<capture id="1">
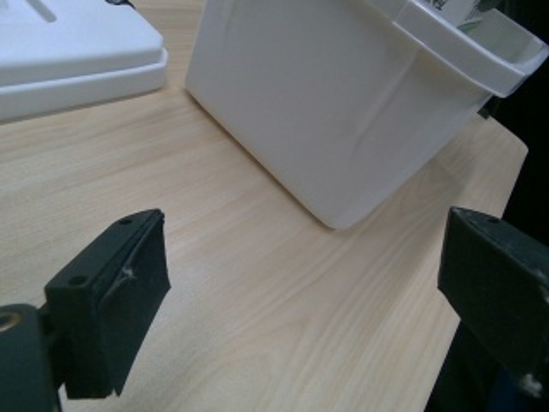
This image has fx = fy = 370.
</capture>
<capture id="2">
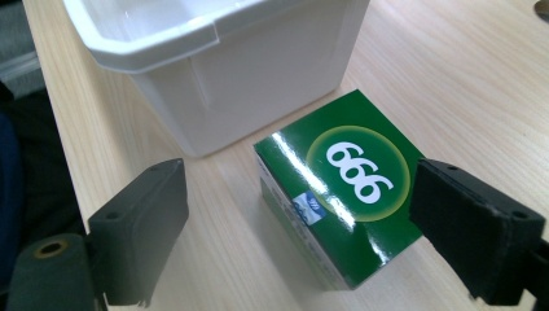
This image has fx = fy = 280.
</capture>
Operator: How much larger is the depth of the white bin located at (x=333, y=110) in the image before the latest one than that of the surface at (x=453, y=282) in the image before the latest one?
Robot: roughly 11.9 cm
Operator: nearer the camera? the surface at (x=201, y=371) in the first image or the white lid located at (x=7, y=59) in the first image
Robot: the surface at (x=201, y=371) in the first image
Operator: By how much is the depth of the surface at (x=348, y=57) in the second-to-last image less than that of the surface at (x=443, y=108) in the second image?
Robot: 6.0 cm
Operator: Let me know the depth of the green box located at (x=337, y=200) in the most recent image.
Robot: roughly 14.0 cm
